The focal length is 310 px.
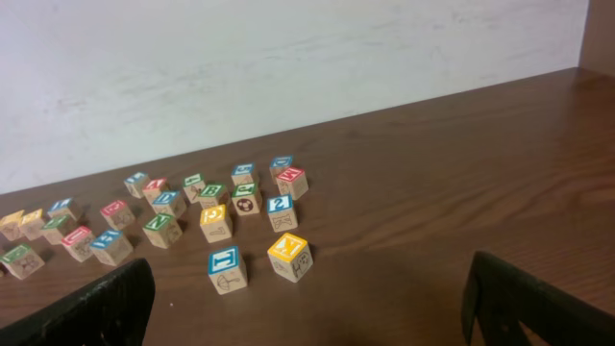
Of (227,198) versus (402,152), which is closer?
(227,198)

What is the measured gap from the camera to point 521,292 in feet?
0.236

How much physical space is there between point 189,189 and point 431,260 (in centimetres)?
33.3

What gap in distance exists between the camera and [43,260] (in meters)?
0.408

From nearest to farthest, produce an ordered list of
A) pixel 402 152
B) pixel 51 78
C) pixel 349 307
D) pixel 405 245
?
pixel 349 307
pixel 405 245
pixel 402 152
pixel 51 78

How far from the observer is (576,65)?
1.985 feet

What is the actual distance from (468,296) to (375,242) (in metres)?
0.232

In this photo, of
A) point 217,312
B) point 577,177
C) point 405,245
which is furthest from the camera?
point 577,177

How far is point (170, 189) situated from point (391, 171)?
0.346 metres

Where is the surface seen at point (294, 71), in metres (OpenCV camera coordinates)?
(-0.018, -0.182, 0.569)

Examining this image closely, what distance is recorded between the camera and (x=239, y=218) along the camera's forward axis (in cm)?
40.6

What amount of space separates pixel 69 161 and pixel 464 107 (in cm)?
77.0

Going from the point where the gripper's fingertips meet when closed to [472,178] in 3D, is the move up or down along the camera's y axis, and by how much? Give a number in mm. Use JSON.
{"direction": "up", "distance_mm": 27}

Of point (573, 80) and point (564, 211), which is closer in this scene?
point (564, 211)

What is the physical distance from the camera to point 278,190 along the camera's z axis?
44.4 cm

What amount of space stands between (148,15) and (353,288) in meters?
0.523

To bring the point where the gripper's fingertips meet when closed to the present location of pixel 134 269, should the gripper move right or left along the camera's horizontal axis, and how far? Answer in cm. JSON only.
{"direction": "left", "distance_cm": 4.7}

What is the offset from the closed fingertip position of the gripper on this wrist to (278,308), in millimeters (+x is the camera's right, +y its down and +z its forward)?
(-24, 90, 186)

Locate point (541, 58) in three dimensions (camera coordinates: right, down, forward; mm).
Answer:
(464, -222, 603)

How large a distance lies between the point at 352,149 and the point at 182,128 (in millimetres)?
335

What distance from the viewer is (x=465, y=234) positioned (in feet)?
1.011

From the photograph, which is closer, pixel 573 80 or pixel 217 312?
pixel 217 312

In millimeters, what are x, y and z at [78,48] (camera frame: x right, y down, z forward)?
(-384, -209, 525)

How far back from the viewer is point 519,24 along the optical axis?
570mm

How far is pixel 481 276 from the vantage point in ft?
0.288

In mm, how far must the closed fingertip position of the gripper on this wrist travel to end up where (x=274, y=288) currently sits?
222

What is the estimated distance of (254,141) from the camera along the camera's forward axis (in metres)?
0.606
